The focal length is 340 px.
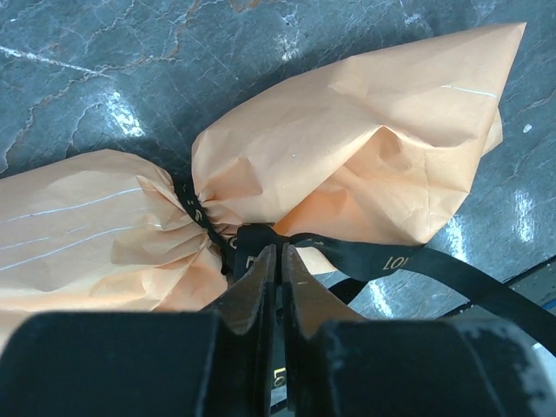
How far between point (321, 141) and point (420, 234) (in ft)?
0.275

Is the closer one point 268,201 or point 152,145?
point 268,201

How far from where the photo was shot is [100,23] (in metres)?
0.154

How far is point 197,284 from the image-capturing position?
0.182 m

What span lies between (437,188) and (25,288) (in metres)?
0.185

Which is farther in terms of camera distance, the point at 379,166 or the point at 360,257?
the point at 360,257

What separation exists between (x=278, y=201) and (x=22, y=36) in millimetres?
135

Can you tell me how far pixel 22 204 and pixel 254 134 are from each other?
10.0 cm

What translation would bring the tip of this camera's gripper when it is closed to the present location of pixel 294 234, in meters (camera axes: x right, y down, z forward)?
(0.007, -0.007, 0.009)

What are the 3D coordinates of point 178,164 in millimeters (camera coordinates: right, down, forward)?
(-59, -26, 192)

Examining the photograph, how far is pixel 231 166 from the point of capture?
146 mm

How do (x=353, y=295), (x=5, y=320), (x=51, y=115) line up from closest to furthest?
(x=5, y=320)
(x=51, y=115)
(x=353, y=295)

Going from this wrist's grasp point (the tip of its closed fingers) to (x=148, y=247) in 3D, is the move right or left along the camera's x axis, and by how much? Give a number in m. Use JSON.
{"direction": "left", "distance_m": 0.059}

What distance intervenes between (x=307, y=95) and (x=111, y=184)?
0.093 metres

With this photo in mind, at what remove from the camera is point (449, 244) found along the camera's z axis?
0.280 m

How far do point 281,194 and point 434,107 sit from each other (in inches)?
3.09

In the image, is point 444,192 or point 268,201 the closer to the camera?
point 268,201

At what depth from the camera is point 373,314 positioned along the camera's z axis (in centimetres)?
29.3

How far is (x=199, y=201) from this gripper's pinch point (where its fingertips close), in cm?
4.7

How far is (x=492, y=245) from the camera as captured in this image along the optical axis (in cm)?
29.4

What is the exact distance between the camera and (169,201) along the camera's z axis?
161 millimetres

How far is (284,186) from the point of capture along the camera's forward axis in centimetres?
13.8

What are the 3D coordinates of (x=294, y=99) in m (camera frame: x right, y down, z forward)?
(0.005, -0.048, 0.149)

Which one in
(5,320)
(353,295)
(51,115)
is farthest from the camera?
(353,295)

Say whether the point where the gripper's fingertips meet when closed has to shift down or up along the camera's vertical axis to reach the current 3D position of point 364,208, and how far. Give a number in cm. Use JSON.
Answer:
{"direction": "up", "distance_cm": 2.0}

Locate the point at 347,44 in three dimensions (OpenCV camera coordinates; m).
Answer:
(0.036, -0.092, 0.188)

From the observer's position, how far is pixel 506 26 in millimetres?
158
